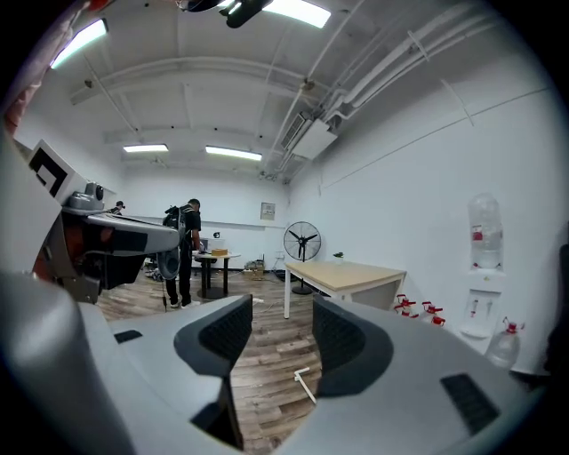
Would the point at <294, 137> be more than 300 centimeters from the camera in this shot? No.
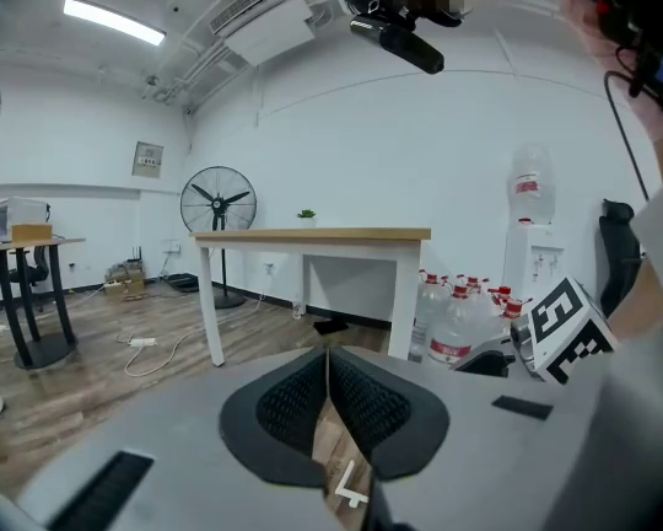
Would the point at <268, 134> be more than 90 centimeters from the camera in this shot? Yes.
